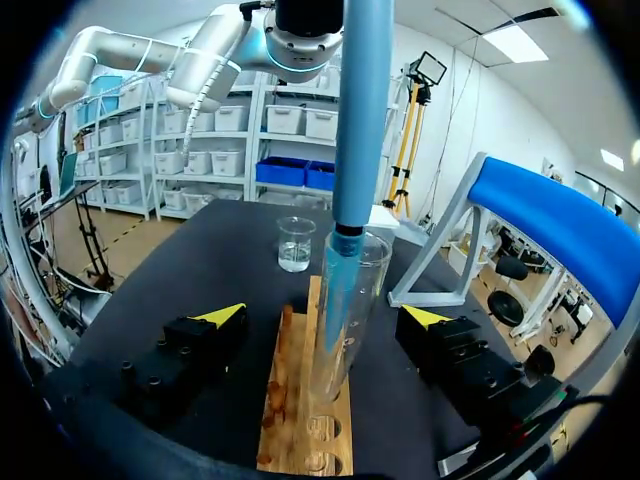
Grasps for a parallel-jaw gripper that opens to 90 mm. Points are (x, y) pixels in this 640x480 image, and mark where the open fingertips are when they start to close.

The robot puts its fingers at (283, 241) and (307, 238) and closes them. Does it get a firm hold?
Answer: No

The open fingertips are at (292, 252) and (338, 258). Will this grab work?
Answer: No

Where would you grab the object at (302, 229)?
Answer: [[270, 237], [319, 241]]

